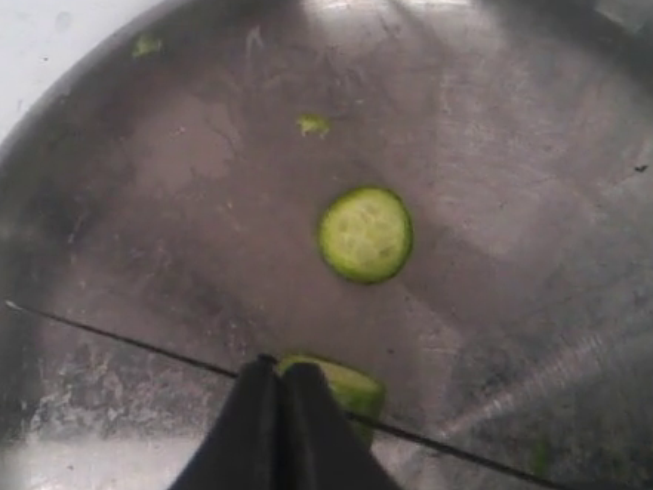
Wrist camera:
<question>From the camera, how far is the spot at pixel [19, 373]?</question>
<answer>18 cm</answer>
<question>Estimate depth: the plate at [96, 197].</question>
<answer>18 cm</answer>
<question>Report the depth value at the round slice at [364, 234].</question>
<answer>19 cm</answer>
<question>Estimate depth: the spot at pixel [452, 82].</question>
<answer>20 cm</answer>
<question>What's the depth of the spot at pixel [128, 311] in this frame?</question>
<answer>19 cm</answer>
